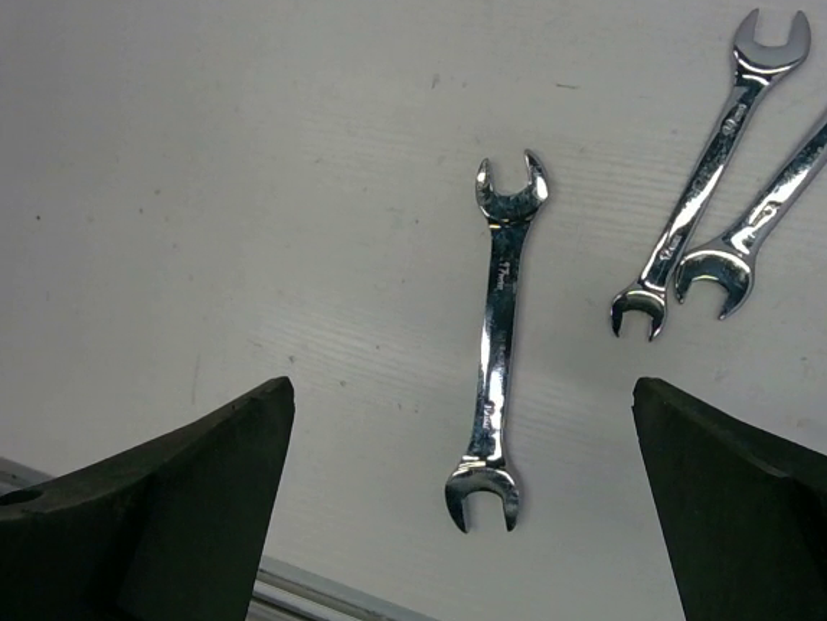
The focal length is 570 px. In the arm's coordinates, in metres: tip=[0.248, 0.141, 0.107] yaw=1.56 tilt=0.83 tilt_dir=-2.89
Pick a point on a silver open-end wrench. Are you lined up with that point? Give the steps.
Silver open-end wrench: at (760, 64)
Where the gripper would land if lowered straight down: (532, 342)
Gap right in the image: about 0.096 m
Gap up in the image: about 0.119 m
Image right, in the arm's axes = (cos(yaw), sin(yaw)) = (cos(1.56), sin(1.56)) = (0.011, 1.000)
Image up, in the arm's axes = (-sin(yaw), cos(yaw)) = (-1.000, 0.011)
Move = gap right * image right + gap up * image up = 0.096 * (0.011, 1.000) + 0.119 * (-1.000, 0.011) = (-0.118, 0.097) m
Goal = tip + move = (0.248, 0.141) + (-0.118, 0.097) = (0.130, 0.238) m
Distance to move = sqrt((-0.118)^2 + 0.097^2) = 0.153 m
Lined up (within 0.02 m)? 0.153 >= 0.02, so no
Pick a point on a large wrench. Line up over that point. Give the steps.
Large wrench: at (481, 470)
Where the gripper would land if lowered straight down: (532, 342)
Gap right in the image: about -0.024 m
Gap up in the image: about -0.062 m
Image right, in the arm's axes = (cos(yaw), sin(yaw)) = (cos(1.56), sin(1.56)) = (0.011, 1.000)
Image up, in the arm's axes = (-sin(yaw), cos(yaw)) = (-1.000, 0.011)
Move = gap right * image right + gap up * image up = -0.024 * (0.011, 1.000) + (-0.062) * (-1.000, 0.011) = (0.062, -0.025) m
Goal = tip + move = (0.248, 0.141) + (0.062, -0.025) = (0.310, 0.116) m
Distance to move = sqrt(0.062^2 + (-0.025)^2) = 0.067 m
Lined up to begin with (within 0.02 m)? 0.067 >= 0.02, so no
